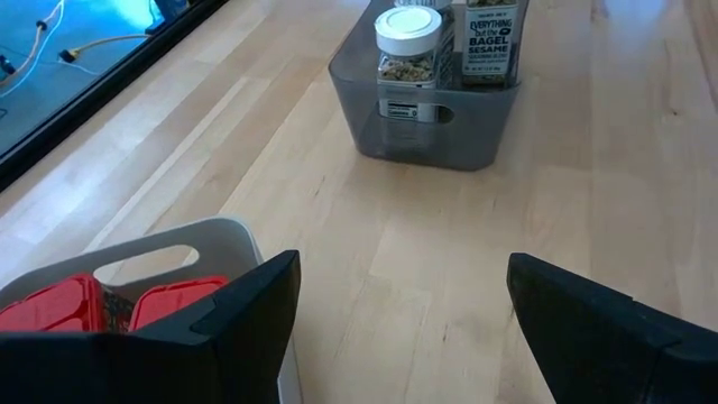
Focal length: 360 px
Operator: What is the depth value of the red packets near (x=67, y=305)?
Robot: It's about 6.5 inches away.
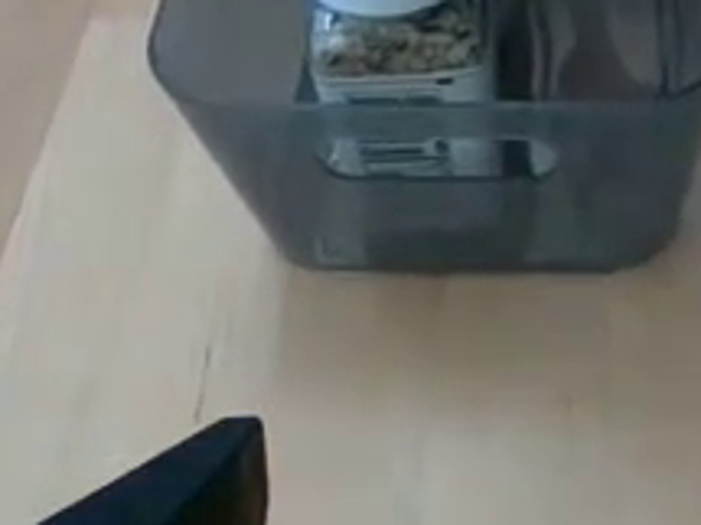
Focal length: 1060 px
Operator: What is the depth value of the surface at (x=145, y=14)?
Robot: It's about 15.3 inches away.
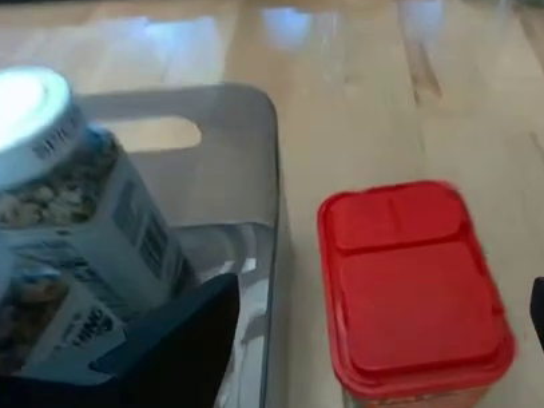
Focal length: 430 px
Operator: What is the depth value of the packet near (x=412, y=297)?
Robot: It's about 4.3 inches away.
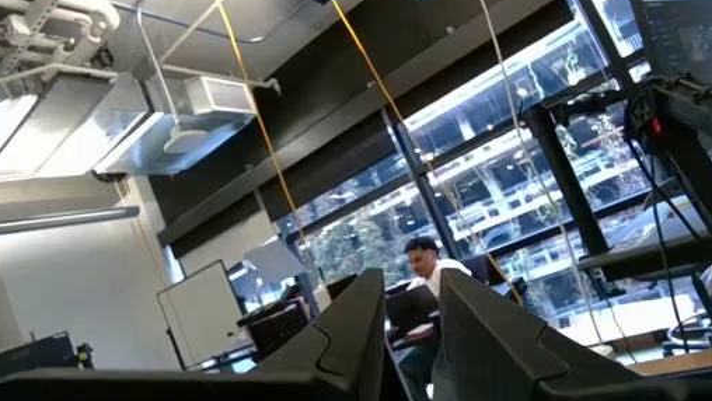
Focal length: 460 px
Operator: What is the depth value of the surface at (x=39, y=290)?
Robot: It's about 139.4 inches away.
